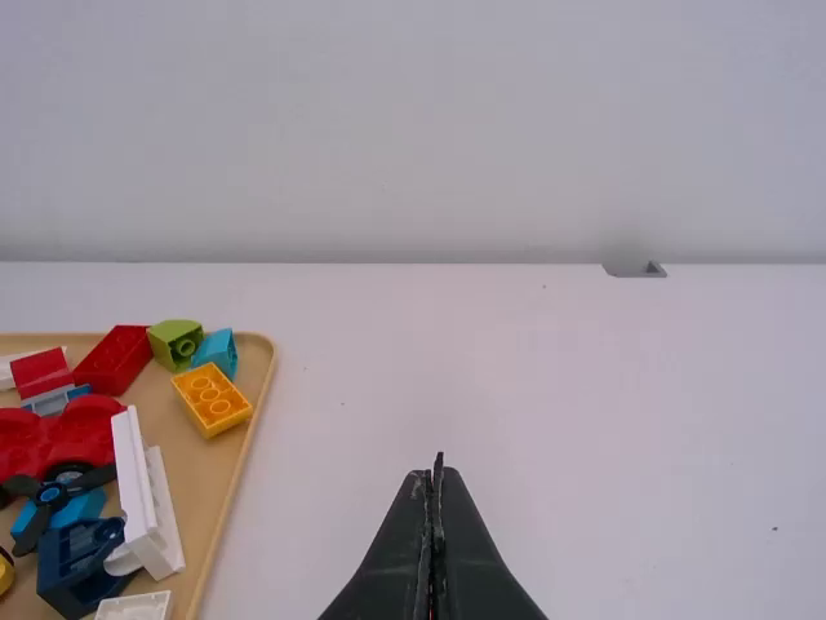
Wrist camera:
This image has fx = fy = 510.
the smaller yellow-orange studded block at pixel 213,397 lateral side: Left
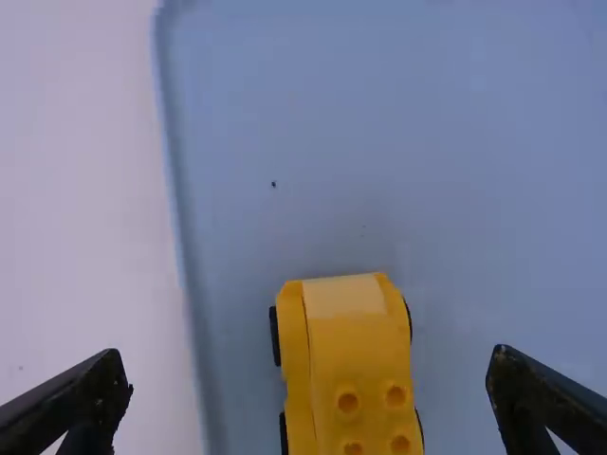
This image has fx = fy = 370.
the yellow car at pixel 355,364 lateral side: Right
